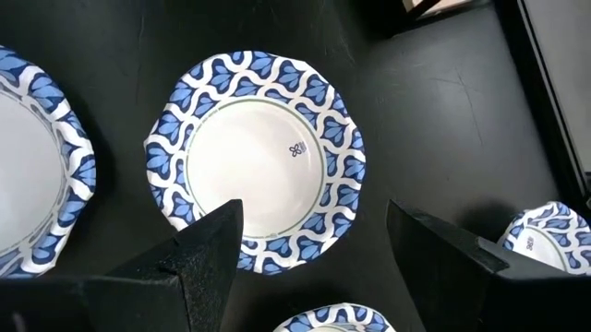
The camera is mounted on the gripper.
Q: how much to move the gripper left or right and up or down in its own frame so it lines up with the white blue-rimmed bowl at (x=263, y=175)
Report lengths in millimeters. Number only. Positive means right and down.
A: (-41, 56)
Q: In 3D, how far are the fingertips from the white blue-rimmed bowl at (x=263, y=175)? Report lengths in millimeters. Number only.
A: 185
